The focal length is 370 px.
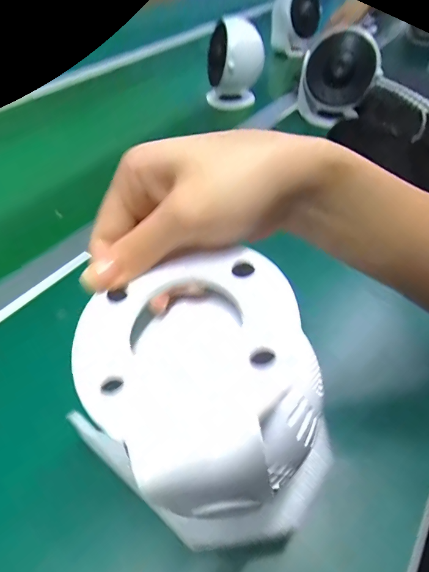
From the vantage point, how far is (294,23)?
2.522 ft

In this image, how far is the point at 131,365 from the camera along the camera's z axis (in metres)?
0.136

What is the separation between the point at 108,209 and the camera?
161 mm

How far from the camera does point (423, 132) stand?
40.8 centimetres

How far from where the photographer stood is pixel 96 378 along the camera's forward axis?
5.19 inches

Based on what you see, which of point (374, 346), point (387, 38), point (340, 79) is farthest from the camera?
point (387, 38)

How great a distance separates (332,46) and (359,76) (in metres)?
0.057

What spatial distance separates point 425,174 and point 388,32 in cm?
69.2

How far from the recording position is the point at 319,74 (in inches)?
22.23

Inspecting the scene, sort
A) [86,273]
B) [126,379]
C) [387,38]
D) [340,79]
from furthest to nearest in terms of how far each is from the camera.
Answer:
1. [387,38]
2. [340,79]
3. [86,273]
4. [126,379]

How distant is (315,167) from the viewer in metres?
0.151

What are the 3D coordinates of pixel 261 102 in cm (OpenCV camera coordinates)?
(11.7, -46.2, 92.8)

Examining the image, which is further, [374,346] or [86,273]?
[374,346]

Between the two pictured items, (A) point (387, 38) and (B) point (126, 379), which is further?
(A) point (387, 38)

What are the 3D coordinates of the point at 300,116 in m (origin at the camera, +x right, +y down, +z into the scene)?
(0.140, -0.277, 0.603)

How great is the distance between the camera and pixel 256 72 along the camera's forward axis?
0.630 meters

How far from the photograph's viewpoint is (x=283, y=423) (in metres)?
0.148

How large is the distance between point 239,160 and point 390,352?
0.781ft

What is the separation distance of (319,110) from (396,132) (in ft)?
0.672

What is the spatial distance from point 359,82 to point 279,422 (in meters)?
0.563

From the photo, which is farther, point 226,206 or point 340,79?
point 340,79

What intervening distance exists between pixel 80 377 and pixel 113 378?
1.3cm

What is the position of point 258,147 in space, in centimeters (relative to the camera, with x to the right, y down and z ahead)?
(1.7, -5.4, 14.4)
